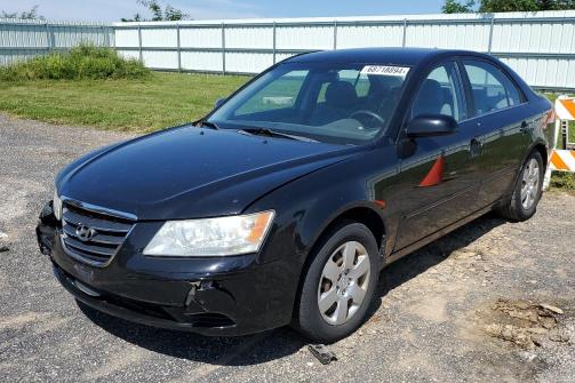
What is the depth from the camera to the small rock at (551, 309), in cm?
401.2
